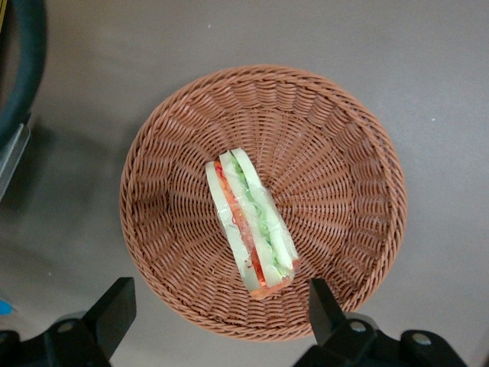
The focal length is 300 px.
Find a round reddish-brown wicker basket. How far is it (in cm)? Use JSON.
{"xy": [337, 183], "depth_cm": 32.9}
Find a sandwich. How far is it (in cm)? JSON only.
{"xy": [249, 227], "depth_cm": 26.3}
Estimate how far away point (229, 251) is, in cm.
35.5
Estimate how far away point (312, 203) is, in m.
0.333
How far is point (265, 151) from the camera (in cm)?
32.8
